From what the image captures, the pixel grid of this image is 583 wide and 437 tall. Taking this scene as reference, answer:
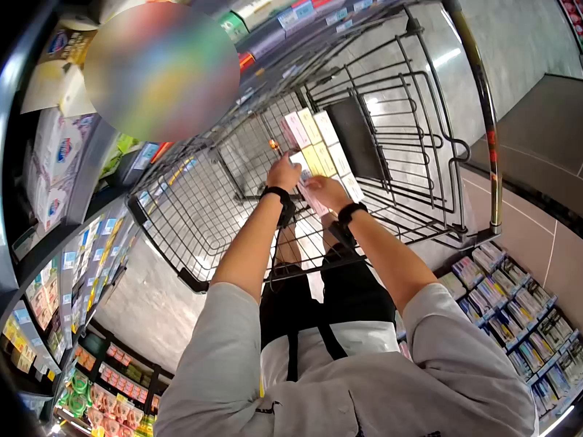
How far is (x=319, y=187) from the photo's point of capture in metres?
0.51

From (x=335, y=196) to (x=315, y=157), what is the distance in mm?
178

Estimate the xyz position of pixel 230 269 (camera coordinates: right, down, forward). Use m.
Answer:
(-0.097, 0.079, 0.336)

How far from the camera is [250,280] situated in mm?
338

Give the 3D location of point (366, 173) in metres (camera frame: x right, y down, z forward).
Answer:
(0.201, -0.123, 0.570)

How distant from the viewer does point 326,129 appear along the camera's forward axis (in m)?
0.57

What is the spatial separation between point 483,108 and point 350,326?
1.870ft

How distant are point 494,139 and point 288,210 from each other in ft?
1.50

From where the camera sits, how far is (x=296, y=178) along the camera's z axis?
53.2cm

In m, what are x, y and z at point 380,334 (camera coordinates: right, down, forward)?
(0.223, 0.305, 0.493)

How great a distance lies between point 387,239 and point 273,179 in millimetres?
306

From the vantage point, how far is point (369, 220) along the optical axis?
39.9 centimetres

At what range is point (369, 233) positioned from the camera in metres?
0.38

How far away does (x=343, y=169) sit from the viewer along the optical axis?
2.025ft

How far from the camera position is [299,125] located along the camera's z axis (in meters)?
0.57

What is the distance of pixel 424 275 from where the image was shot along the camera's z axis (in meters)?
0.30
